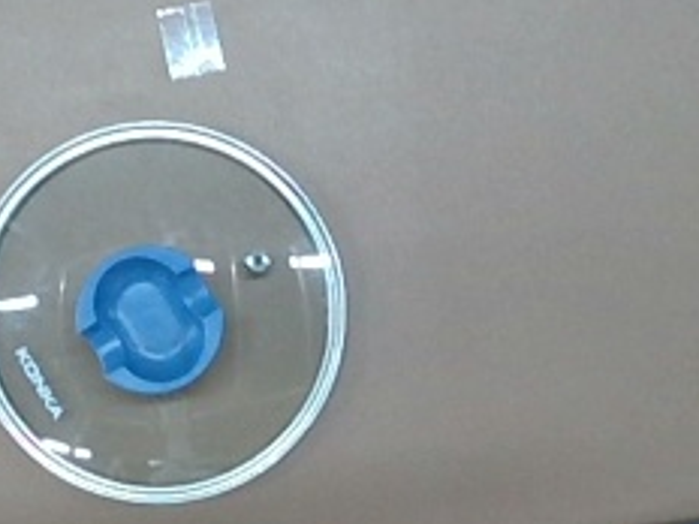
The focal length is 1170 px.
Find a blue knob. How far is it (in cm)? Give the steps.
Pixel: (149, 311)
Edge pixels: (111, 256), (189, 385)
Span in the image = √((189 - 111)² + (385 - 256)²) = 151 px
Physical span ≈ 6.2 cm
Depth = focal length · physical span / span in the image = 1170 · 6.2 / 151 = 48.0 cm
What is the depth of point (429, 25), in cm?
51.0
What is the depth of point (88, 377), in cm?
53.5
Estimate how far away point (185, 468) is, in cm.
54.0
